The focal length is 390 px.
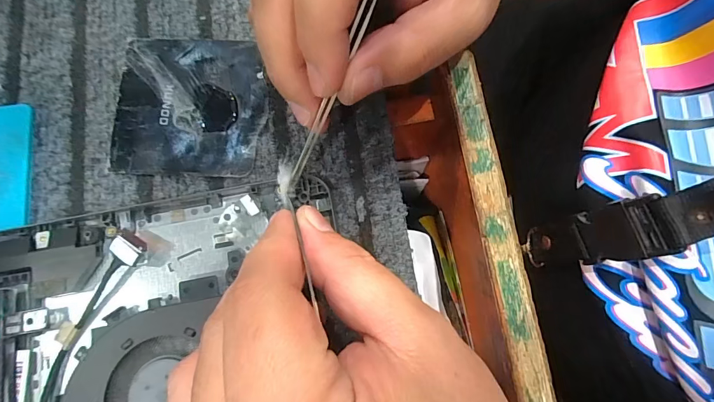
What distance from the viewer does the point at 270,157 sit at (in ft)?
0.648

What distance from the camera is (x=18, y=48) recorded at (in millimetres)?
214

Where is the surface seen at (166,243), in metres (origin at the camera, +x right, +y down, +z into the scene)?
(-0.091, 0.020, 0.184)

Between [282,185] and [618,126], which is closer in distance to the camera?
[282,185]

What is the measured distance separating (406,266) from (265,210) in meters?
0.074

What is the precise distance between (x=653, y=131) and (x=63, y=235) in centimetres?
31.4

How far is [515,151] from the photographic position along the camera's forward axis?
37.6 centimetres

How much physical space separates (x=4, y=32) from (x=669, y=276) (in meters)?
0.387

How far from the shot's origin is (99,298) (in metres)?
0.176

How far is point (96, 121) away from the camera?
8.03 inches

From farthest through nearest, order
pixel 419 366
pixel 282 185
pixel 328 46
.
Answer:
pixel 282 185, pixel 328 46, pixel 419 366

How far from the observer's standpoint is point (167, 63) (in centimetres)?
20.9

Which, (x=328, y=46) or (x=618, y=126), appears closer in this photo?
(x=328, y=46)

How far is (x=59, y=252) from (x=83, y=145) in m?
0.059

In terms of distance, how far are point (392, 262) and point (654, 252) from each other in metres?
0.139

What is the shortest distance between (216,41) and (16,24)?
117mm

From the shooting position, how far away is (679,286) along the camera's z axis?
200mm

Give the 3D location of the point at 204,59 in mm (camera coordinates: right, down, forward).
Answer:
(-82, -77, 209)

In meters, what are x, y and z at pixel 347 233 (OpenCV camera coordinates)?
(-0.005, 0.016, 0.189)

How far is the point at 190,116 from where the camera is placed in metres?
0.201

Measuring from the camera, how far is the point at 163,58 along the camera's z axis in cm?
21.0

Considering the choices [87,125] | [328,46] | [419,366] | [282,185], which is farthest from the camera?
[87,125]
